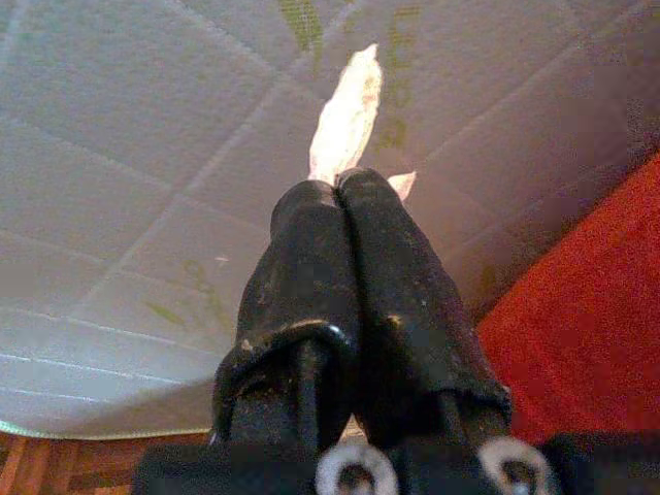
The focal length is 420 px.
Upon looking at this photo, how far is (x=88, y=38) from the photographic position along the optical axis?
17.1cm

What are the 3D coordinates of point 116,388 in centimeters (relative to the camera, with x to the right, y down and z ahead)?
(-24.0, 15.9, 47.2)

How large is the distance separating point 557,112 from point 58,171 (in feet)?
0.902

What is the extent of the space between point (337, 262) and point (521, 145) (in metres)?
0.227

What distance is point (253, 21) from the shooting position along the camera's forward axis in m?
0.174

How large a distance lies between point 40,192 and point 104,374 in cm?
27.6

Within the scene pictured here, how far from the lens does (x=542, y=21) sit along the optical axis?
189mm

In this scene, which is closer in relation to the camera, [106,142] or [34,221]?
[106,142]

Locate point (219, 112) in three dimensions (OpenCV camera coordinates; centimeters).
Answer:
(-5.4, -6.7, 20.5)

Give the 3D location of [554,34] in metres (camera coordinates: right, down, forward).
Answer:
(0.107, -0.101, 0.195)

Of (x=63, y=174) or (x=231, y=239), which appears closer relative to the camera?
(x=63, y=174)

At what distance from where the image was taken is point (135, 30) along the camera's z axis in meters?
0.171

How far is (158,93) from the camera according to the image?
0.633 feet

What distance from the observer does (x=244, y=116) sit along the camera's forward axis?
208 millimetres

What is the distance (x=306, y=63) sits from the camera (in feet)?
0.622

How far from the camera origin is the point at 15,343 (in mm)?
367

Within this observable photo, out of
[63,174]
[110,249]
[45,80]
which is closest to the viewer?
[45,80]

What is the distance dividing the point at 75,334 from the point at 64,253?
0.123m

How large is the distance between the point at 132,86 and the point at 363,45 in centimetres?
10.7

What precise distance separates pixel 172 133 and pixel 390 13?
0.119 meters

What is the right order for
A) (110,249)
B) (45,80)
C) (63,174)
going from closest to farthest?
(45,80) < (63,174) < (110,249)

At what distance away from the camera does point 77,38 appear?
0.170 m

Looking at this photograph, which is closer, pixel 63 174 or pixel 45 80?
pixel 45 80
